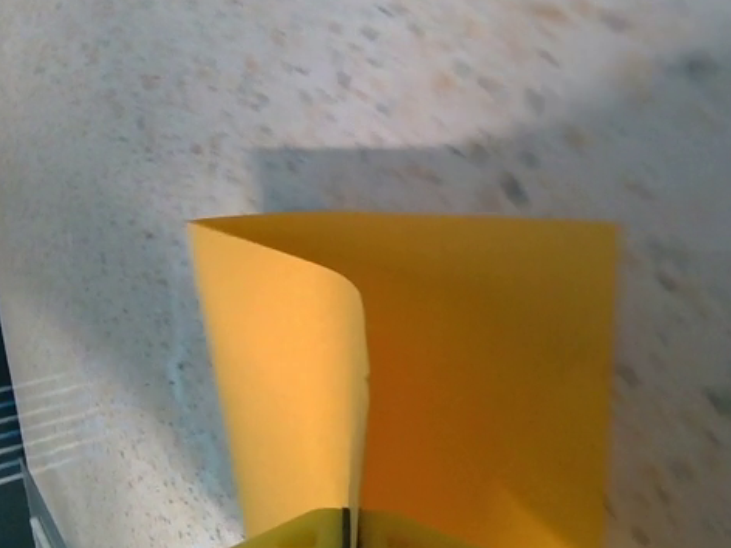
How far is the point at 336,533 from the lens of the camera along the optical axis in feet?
0.26

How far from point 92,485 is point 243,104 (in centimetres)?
32.4

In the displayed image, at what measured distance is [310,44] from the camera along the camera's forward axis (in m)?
0.13

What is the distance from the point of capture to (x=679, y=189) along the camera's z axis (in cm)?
7.4

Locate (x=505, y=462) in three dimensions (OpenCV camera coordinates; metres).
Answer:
(0.023, 0.031, 0.098)

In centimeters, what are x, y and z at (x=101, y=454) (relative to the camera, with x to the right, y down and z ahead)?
(-15.2, 10.4, 33.7)

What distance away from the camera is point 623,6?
0.08 metres

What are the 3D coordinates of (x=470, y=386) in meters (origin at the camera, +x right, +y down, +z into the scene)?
(0.018, 0.019, 0.102)

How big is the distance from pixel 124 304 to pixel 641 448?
0.727 feet

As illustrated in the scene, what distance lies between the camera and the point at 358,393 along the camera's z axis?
0.409ft

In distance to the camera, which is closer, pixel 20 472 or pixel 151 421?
pixel 151 421

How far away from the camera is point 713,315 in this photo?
0.07 metres

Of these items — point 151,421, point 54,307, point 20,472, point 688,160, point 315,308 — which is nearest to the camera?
point 688,160

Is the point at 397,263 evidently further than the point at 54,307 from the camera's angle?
No

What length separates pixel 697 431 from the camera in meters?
0.07

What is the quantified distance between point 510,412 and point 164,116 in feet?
0.47

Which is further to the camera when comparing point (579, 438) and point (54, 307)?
point (54, 307)

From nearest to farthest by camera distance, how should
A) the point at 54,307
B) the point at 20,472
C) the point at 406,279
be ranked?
the point at 406,279 → the point at 54,307 → the point at 20,472

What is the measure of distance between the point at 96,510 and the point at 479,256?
37.5 cm

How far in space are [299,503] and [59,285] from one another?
0.851 ft

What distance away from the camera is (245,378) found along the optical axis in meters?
0.17

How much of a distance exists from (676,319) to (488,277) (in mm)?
28

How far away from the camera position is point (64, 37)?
25.9cm
